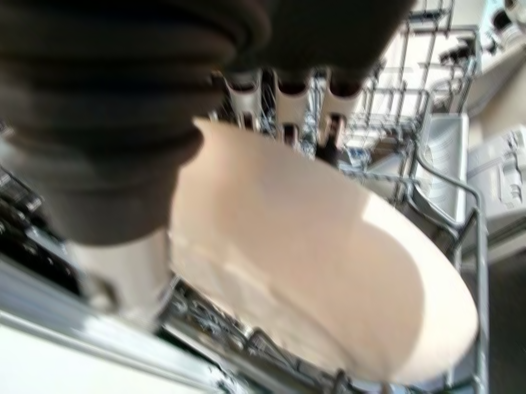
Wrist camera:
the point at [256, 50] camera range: 6.9cm.
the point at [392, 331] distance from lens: 9.7cm.
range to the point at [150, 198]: 5.9cm.
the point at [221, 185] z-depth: 9.5cm.
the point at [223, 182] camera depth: 9.5cm.
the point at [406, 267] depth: 10.1cm.
